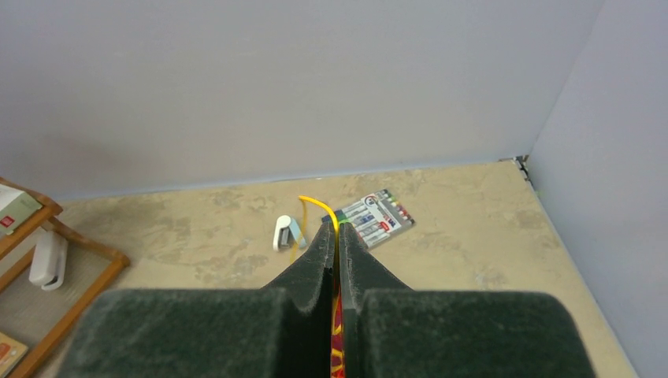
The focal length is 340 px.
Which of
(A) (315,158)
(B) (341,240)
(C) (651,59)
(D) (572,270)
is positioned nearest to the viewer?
(B) (341,240)

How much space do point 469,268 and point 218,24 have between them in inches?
20.96

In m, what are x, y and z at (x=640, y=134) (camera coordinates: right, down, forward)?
(0.397, -0.080, 0.448)

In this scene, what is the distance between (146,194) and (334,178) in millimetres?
398

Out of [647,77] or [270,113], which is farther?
[270,113]

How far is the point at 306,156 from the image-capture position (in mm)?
677

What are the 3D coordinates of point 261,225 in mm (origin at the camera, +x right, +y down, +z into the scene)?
(-149, 58, 644)

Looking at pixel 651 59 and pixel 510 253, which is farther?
pixel 510 253

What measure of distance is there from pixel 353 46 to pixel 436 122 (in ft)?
0.713

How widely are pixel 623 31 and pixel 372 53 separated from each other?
0.341 meters

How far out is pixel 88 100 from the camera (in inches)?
21.83

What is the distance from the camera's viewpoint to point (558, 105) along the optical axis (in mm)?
612

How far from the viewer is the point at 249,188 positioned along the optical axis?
706 mm

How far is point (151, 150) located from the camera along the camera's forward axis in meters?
0.641

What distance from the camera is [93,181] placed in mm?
694

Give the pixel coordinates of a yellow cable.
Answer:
[316, 202]

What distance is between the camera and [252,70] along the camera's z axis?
0.533m

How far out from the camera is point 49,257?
0.560 m
